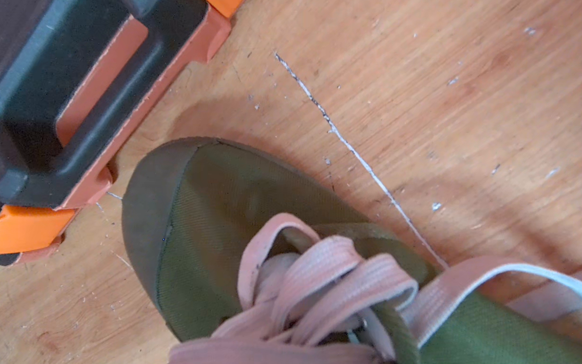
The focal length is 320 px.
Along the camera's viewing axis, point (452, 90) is 0.148 m out.
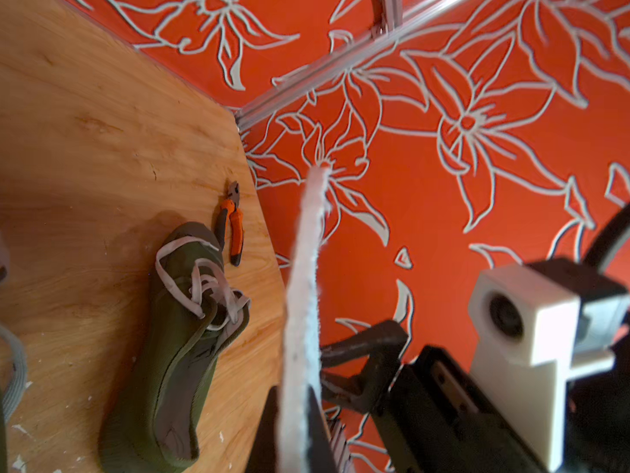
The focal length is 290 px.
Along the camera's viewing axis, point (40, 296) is 0.220 m out.
